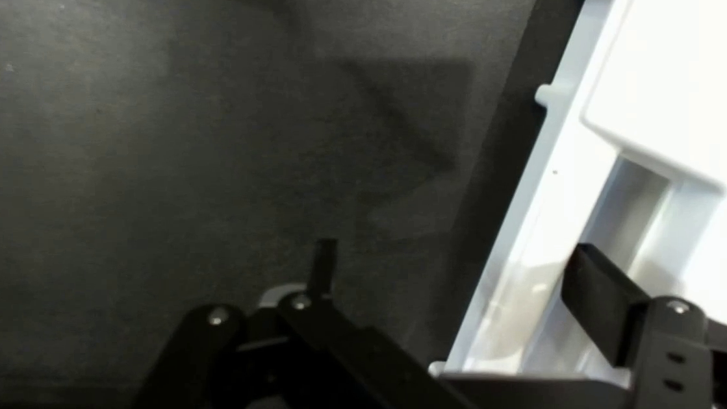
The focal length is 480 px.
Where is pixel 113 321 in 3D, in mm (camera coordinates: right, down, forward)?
(-110, 52, 209)

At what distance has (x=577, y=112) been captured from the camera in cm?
13.7

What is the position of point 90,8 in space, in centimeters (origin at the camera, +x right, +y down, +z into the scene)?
(-9.5, -6.8, 16.8)

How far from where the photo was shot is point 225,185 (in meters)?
0.19

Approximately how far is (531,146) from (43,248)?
204 mm

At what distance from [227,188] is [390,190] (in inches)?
2.60

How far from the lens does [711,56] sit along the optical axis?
0.406 feet

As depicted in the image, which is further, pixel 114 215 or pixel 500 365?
pixel 114 215

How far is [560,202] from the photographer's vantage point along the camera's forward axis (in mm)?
143

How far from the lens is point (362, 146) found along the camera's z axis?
19.0 cm

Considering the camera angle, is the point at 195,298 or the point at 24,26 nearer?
the point at 24,26

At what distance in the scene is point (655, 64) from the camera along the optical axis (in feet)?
0.42

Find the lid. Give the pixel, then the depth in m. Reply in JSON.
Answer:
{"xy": [698, 63], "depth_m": 0.125}

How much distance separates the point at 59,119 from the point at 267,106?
0.08 m

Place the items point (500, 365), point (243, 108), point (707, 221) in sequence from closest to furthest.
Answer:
point (707, 221) < point (500, 365) < point (243, 108)

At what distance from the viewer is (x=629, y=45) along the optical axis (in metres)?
0.13

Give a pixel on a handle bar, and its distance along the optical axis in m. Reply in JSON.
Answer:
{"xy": [535, 258], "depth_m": 0.148}

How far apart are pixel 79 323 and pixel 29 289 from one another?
2.4cm

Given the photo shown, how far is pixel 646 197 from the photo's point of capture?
15.7 centimetres
